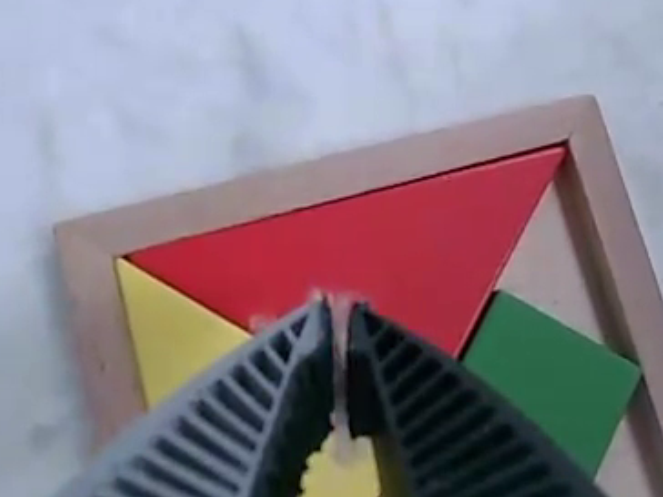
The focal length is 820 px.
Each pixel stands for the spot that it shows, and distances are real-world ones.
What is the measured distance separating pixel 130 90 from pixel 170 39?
0.01m

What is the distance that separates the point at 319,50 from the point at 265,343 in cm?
8.5

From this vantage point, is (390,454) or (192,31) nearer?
(390,454)

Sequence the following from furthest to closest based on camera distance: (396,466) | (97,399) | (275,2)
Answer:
(275,2), (97,399), (396,466)

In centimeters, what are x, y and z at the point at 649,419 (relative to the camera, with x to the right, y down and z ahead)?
(6.5, 3.5, 16.7)

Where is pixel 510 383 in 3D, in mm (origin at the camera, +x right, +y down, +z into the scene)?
(35, 26, 162)

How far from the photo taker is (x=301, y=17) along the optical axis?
0.18 meters

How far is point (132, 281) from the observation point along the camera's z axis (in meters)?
0.16

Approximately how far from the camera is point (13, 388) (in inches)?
6.45

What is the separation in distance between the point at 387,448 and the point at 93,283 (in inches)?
3.14

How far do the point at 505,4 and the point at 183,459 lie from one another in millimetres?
132

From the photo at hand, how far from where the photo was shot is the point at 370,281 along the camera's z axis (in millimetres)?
163

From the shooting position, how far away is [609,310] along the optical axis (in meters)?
0.17

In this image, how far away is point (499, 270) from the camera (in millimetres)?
166

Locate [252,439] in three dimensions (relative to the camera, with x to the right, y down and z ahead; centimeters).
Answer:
(-0.9, 2.2, 9.9)

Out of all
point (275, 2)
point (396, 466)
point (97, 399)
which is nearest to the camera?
point (396, 466)

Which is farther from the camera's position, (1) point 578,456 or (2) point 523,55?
(2) point 523,55

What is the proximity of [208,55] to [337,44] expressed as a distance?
0.092 ft

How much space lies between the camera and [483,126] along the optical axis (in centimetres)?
17.1

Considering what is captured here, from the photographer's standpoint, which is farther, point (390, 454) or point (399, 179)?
point (399, 179)

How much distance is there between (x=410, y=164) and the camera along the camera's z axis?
0.17 m

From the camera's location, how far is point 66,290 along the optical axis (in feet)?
0.52

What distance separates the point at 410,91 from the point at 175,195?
5.6 cm
